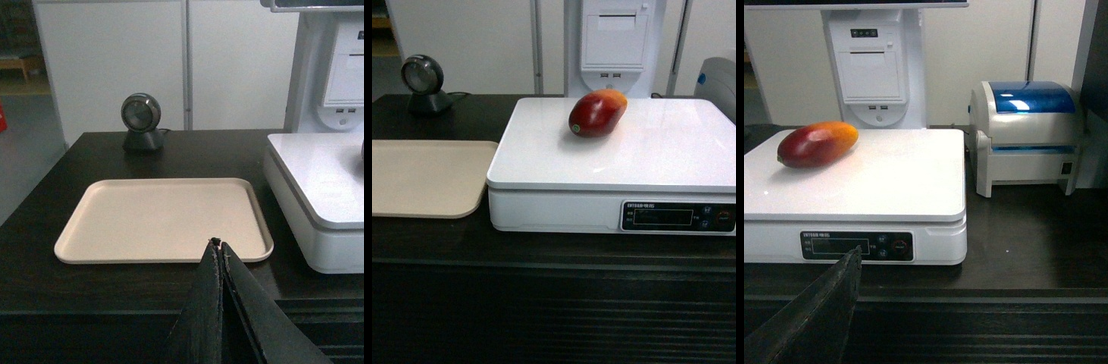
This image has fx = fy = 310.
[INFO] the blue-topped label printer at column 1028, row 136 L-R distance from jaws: 10.4 centimetres to the right
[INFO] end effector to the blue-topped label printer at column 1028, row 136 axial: 38.4 centimetres
